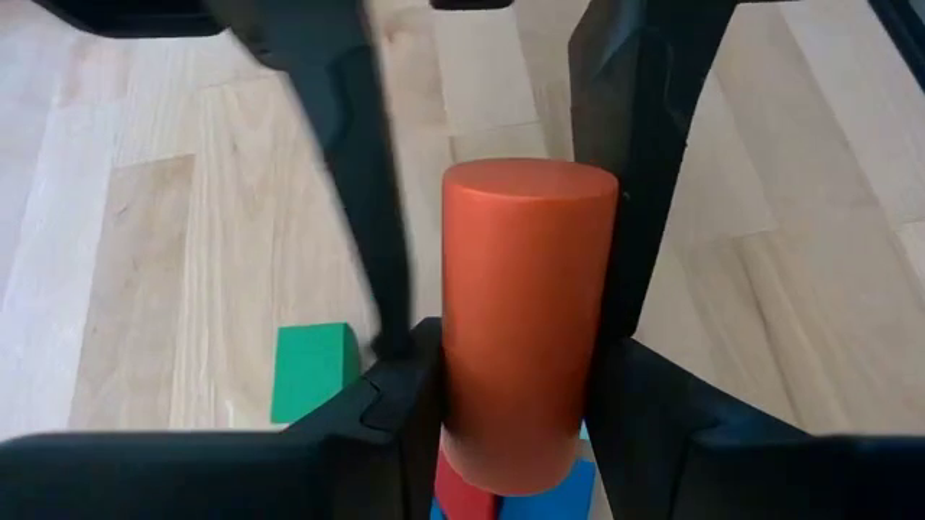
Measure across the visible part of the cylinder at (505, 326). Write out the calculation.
Real span: about 2.7 cm
Edge pixels: (445, 326), (596, 327)
Span in the image = sqrt((596 - 445)^2 + (327 - 326)^2) = 151 px
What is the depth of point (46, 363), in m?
0.218
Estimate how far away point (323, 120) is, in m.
0.075
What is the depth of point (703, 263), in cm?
20.4
